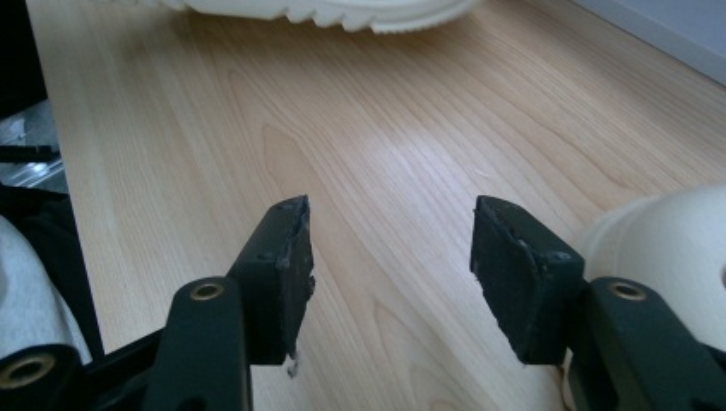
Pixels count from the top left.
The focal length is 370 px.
is pixel 413,254 further away than 5 inches from cam -> yep
is pixel 350,372 further away than 15 inches from cam -> nope
is pixel 654,24 further away than 16 inches from cam -> nope
is pixel 644,245 further away than 2 inches from cam -> yep
is pixel 401,374 further away than 8.2 inches from cam -> nope
is pixel 449,218 further away than 11 inches from cam -> nope
How much distance separates the camera from pixel 238,214? In inches, please. Reply in plain English. -> The z-distance from the camera to pixel 238,214 is 8.1 inches.
